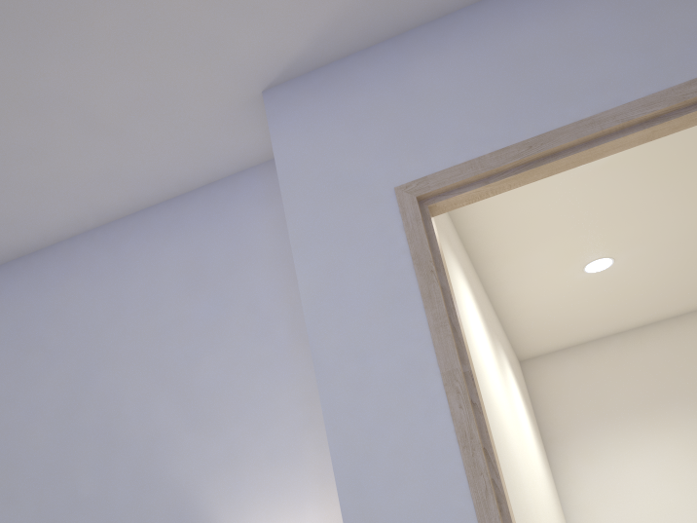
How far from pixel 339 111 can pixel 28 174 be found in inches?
37.8

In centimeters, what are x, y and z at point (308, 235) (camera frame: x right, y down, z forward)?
(-10, -7, 221)

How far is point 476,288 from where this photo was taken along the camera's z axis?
341cm

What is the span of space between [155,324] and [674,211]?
2.15 meters

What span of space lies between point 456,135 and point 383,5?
390 mm

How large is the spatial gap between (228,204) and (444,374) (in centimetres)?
107

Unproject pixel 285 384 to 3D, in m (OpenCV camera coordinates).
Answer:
(-0.18, 0.34, 2.39)

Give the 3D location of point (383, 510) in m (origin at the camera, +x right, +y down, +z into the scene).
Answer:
(0.08, 0.55, 1.85)

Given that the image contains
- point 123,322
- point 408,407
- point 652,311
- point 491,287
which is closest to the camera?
point 408,407

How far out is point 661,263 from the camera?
3988mm

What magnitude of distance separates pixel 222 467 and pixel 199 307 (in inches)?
20.1

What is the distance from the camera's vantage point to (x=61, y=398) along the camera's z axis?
262cm

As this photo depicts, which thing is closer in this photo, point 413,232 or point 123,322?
point 413,232

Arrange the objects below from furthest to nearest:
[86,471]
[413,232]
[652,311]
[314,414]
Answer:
[652,311] → [86,471] → [314,414] → [413,232]

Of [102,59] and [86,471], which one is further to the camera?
[86,471]

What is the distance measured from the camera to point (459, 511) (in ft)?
5.92

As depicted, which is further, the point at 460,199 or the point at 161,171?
the point at 161,171

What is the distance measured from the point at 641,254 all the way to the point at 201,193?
207 centimetres

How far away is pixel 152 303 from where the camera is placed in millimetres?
2657

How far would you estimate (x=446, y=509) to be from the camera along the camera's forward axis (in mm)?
1813

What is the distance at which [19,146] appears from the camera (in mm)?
2437

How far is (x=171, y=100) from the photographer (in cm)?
241

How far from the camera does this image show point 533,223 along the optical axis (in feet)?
11.2
